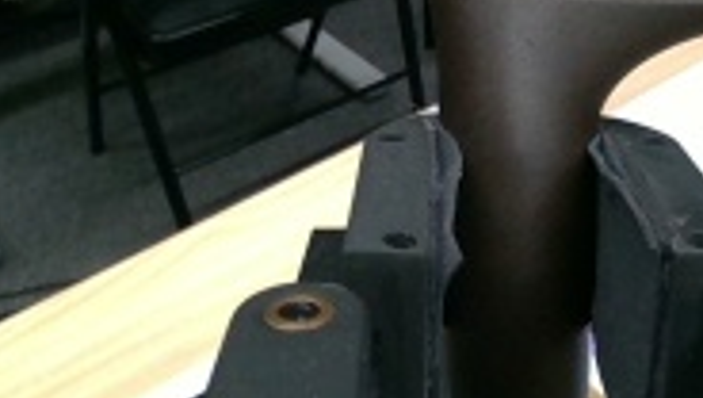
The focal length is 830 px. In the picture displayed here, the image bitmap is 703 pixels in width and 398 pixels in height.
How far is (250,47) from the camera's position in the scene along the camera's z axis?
1.80 metres

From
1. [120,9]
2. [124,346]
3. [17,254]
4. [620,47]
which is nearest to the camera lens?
[620,47]

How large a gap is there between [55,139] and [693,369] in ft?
5.45

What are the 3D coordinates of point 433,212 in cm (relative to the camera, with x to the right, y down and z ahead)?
(0.9, 0.1, 8.7)

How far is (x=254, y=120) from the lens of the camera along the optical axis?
1604 mm

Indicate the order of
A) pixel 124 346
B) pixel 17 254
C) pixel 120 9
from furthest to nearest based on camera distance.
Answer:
1. pixel 17 254
2. pixel 120 9
3. pixel 124 346

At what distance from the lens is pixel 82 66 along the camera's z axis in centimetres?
182.1

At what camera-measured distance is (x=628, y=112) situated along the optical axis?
0.45m

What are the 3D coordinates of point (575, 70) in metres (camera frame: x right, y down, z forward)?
(0.027, -0.015, 0.097)

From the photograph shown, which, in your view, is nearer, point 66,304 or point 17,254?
point 66,304

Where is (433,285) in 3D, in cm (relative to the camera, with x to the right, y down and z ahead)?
(0.8, 0.8, 8.1)

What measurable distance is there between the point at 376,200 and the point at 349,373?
2.6cm

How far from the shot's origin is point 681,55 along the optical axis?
497 mm

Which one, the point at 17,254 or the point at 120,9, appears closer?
the point at 120,9

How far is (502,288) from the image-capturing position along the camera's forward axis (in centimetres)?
10.0

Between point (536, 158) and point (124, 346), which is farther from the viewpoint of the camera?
point (124, 346)

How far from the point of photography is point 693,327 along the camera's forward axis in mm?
77

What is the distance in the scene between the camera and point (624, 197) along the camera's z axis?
8.8cm

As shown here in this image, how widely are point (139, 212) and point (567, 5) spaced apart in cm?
140.9

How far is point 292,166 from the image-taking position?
4.863 feet

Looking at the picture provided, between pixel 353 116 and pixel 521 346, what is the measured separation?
149.3cm

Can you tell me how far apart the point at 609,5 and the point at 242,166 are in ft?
4.64

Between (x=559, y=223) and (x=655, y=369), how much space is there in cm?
2.5
